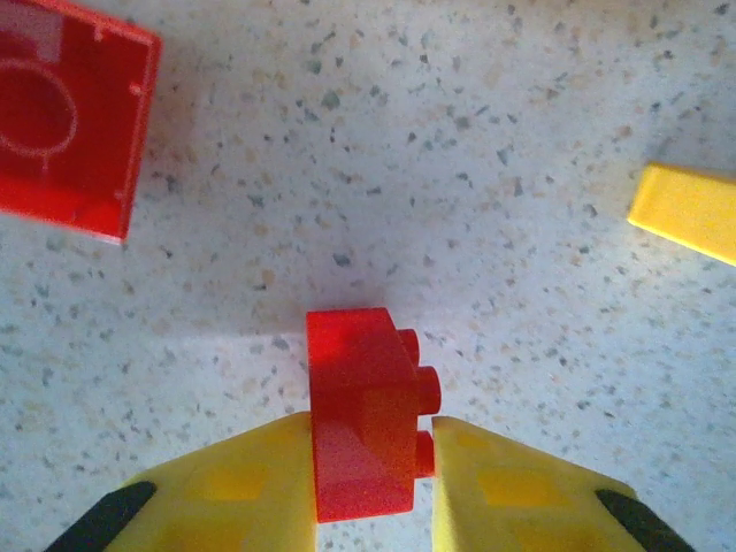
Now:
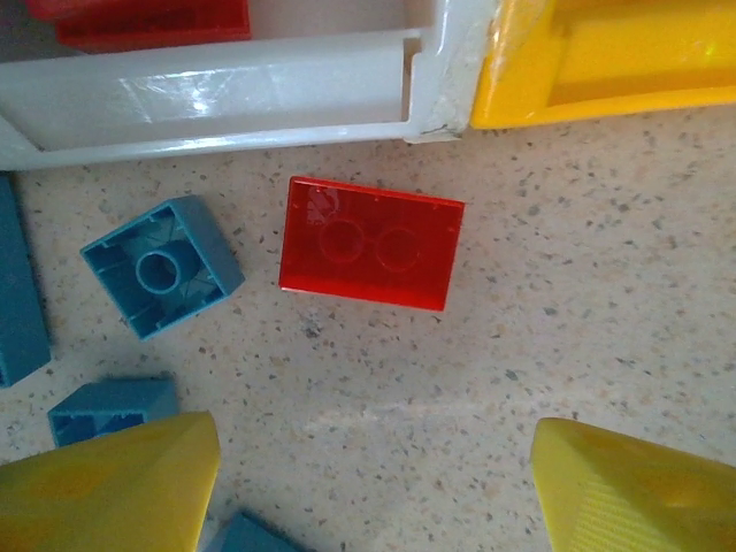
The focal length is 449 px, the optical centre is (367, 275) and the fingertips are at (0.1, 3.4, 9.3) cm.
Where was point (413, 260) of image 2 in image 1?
[68, 136]
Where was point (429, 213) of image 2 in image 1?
[89, 46]
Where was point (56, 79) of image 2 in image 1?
out of view
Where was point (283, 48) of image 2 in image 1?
out of view
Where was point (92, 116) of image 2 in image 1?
out of view
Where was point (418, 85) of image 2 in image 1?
out of view
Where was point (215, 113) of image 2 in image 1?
out of view
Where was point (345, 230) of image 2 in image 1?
out of view
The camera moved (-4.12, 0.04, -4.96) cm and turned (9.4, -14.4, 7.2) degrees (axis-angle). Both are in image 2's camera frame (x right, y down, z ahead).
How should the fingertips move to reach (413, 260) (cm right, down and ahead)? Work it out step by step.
Same point in image 1: (68, 136)
Lens distortion: small
With the camera's turn undone = (68, 136) rotated by (-9.4, 14.4, -7.2) degrees = (208, 251)
Shift in x = 208 − 413 = -205 px
Pixels from centre = 208 − 367 = -159 px
Depth = (focal length × move right − pixels from centre × move ahead) / shift = (449 × (-4.12) − (-159) × (-4.96)) / (-205) = (-1849.88 − 788.64) / (-205) = -2638.52 / (-205) = 12.9 cm
Right of the camera = (x − centre x) × depth / focal length = (413 − 367) × 12.9 / 449 = 1.3 cm
Down from the camera = (y − centre y) × depth / focal length = (260 − 275) × 12.9 / 449 = -0.4 cm
Offset = (right, down, depth) − fingertips = (1.3, -0.4, 12.9) − (0.1, 3.4, 9.3) = (1.2, -3.8, 3.6) cm
Between the fingers? no
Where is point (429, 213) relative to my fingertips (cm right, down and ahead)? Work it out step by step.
Same point in image 1: (89, 46)
Lens distortion: small
With the camera's turn undone = (89, 46) rotated by (-9.4, 14.4, -7.2) degrees = (220, 175)
Shift in x = 220 − 429 = -209 px
Pixels from centre = 220 − 367 = -147 px
Depth = (focal length × move right − pixels from centre × move ahead) / shift = (449 × (-4.12) − (-147) × (-4.96)) / (-209) = (-1849.88 − 729.12) / (-209) = -2579 / (-209) = 12.3 cm
Right of the camera = (x − centre x) × depth / focal length = (429 − 367) × 12.3 / 449 = 1.7 cm
Down from the camera = (y − centre y) × depth / focal length = (213 − 275) × 12.3 / 449 = -1.7 cm
Offset = (right, down, depth) − fingertips = (1.7, -1.7, 12.3) − (0.1, 3.4, 9.3) = (1.6, -5.1, 3.0) cm
Between the fingers? no
